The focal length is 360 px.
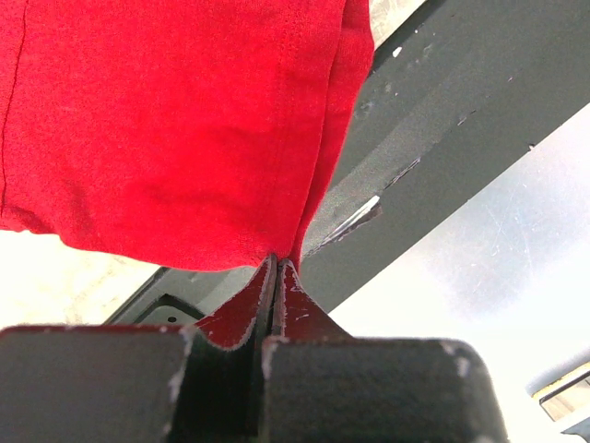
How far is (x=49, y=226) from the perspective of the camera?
203 mm

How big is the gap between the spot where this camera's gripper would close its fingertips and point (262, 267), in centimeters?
1.9

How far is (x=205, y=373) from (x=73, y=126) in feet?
0.611

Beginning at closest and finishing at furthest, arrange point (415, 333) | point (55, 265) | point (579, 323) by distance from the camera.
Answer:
point (55, 265)
point (415, 333)
point (579, 323)

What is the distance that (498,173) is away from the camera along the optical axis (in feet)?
0.801

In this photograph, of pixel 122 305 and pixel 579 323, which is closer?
pixel 122 305

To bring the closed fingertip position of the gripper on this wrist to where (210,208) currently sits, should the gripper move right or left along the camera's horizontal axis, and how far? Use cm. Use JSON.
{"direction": "left", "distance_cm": 4.1}

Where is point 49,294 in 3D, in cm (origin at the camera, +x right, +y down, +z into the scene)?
(-16.4, 4.8, 23.9)

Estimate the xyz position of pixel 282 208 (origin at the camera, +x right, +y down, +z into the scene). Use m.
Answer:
(-0.006, -0.009, 0.204)

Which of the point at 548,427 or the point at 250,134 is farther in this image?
the point at 548,427

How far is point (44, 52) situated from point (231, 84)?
3.39 inches

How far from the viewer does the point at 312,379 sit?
1.21 inches

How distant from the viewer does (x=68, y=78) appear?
0.172 metres

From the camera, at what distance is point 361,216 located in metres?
0.244

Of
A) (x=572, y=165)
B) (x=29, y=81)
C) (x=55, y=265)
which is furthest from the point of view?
(x=572, y=165)

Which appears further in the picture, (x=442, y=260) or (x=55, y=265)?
(x=442, y=260)

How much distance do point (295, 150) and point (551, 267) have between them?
0.257 metres

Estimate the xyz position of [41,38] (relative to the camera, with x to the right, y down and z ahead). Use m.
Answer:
(-0.115, -0.084, 0.162)

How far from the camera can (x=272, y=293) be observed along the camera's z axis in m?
0.104

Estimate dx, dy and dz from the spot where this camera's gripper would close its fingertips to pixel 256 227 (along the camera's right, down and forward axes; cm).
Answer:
(-1.5, -1.6, 5.8)

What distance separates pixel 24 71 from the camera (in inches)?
6.63

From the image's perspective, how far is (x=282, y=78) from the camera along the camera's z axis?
0.594 feet

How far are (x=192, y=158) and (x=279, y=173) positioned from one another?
48 mm

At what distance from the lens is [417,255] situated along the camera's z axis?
0.271 meters

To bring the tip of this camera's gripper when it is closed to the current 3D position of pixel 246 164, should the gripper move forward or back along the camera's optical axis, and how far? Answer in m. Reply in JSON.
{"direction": "forward", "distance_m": 0.049}

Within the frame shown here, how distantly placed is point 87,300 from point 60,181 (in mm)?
95

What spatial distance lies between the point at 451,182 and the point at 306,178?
0.352 feet
